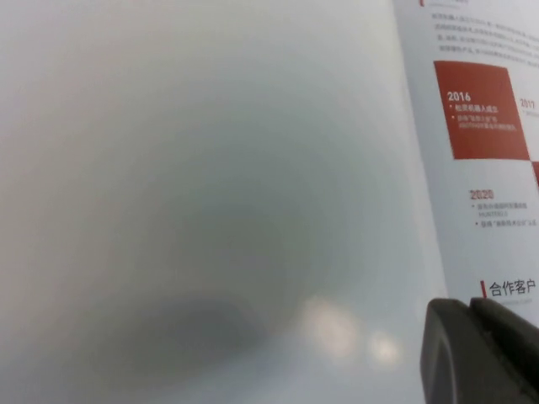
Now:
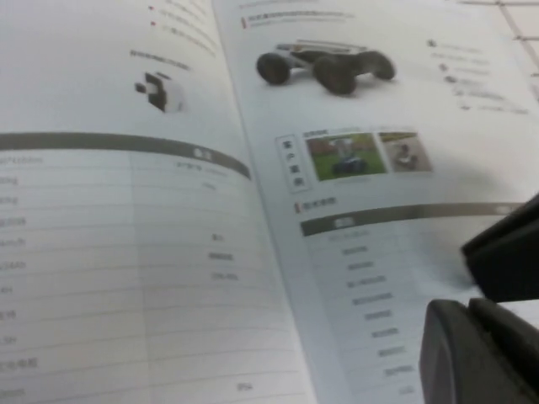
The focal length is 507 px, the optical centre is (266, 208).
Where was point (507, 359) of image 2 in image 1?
on the gripper
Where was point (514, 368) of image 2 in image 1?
on the gripper
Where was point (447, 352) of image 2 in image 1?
on the gripper
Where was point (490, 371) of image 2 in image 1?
on the gripper
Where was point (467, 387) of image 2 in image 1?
on the gripper
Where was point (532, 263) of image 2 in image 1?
out of view
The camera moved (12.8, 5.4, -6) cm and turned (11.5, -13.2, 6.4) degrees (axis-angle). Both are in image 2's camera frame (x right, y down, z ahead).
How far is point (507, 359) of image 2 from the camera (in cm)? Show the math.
Same point in image 1: it moves with the camera, so can't triangulate
Depth by eye ≈ 8.7 cm
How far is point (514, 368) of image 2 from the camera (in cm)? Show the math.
Same point in image 1: it moves with the camera, so can't triangulate
Depth by eye ≈ 8.5 cm
